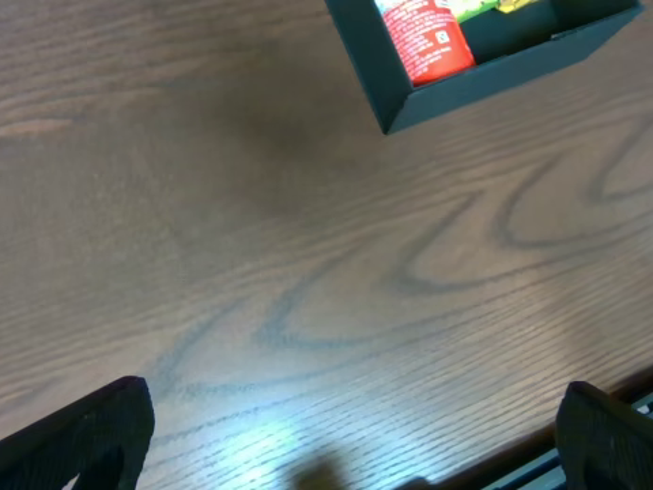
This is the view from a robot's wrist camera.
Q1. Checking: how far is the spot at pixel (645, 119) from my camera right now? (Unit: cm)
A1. 38.7

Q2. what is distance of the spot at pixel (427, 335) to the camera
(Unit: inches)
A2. 14.0

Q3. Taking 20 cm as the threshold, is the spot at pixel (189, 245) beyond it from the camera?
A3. yes

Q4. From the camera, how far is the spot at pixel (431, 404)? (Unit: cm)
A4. 34.8

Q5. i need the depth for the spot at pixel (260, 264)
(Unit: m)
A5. 0.354

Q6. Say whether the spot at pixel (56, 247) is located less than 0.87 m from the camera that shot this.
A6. yes

